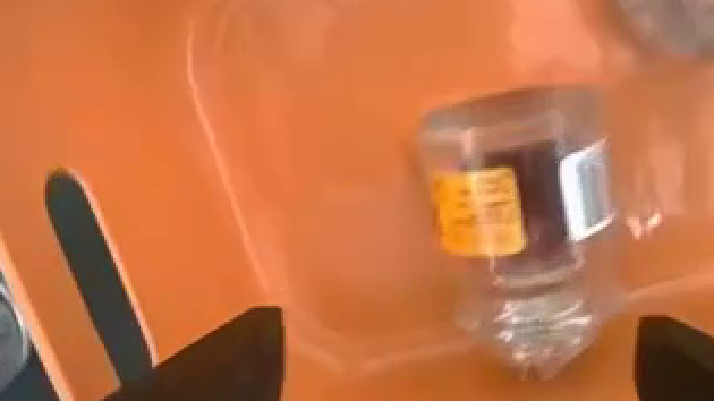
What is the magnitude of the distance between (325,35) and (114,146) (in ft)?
0.192

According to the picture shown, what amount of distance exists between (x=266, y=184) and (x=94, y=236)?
4.9cm

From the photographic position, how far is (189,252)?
17.2 cm

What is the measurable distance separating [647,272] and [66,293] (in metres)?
0.135

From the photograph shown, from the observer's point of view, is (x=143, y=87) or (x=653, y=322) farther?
(x=143, y=87)

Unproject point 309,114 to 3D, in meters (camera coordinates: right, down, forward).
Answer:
(-0.012, -0.022, 0.187)

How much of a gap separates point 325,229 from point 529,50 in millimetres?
68

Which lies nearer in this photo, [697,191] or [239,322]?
[239,322]

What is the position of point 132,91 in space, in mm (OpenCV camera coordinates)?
(-49, -24, 163)

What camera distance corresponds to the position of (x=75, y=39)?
0.473 feet

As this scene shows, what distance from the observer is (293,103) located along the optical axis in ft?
0.613

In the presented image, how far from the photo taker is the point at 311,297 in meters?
0.196

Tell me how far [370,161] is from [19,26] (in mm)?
87

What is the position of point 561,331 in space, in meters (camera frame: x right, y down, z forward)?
(0.047, 0.030, 0.165)

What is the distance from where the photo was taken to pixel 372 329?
0.195 m

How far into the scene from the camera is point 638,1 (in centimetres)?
16.2

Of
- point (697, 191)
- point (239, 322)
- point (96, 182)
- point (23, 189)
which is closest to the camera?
point (239, 322)

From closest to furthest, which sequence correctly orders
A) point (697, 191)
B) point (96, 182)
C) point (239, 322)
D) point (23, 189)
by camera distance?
point (239, 322), point (23, 189), point (96, 182), point (697, 191)

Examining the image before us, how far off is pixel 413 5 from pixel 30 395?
0.513 ft

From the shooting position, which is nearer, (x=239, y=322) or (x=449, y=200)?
(x=239, y=322)

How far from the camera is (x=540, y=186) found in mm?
155

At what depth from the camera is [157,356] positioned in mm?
153

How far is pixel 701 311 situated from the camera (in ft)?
0.570
